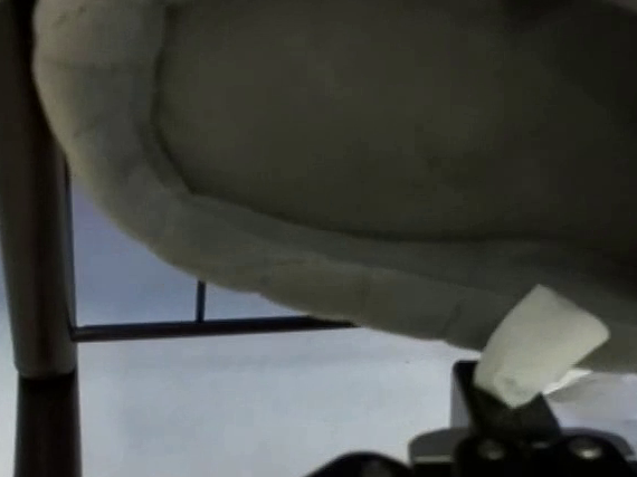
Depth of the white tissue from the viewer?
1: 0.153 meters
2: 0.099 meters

1

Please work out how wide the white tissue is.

0.016 meters.

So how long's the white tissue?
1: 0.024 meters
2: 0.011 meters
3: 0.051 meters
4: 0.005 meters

1

